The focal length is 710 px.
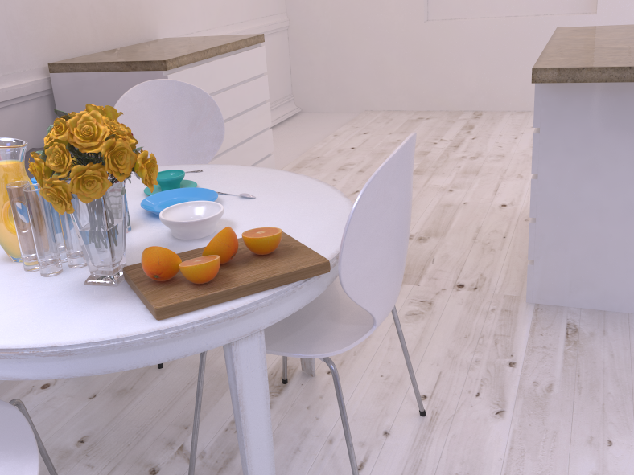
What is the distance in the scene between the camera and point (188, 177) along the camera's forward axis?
2.06 metres

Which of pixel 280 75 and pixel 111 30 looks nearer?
pixel 111 30

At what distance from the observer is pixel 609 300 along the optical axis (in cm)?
247

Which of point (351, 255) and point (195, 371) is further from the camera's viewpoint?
point (195, 371)

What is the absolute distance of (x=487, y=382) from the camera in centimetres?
212

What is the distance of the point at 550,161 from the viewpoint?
7.76 feet

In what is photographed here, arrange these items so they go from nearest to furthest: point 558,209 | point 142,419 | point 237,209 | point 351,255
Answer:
point 351,255 < point 237,209 < point 142,419 < point 558,209

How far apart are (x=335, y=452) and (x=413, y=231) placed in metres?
1.60

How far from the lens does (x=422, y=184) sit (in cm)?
396

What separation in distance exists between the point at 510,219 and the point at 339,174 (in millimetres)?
1205

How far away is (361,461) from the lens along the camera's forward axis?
1814 mm

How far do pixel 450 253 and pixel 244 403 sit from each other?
6.00 feet

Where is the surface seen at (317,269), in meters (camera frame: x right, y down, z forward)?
(0.00, 0.06, 1.35)

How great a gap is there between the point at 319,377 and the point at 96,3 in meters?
2.49

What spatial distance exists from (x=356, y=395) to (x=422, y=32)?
4125mm

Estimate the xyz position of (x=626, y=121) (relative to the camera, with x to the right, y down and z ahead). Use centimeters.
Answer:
(95, -36, 224)

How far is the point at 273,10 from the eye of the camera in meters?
5.68

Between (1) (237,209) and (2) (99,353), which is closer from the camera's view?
(2) (99,353)

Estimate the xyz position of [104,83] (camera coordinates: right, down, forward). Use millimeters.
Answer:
(-974, -706, 3222)

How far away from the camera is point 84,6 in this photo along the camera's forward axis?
357 centimetres

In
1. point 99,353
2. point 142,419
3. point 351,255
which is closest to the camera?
point 99,353

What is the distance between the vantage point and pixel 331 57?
5.92m

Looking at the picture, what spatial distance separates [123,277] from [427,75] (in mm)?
4696
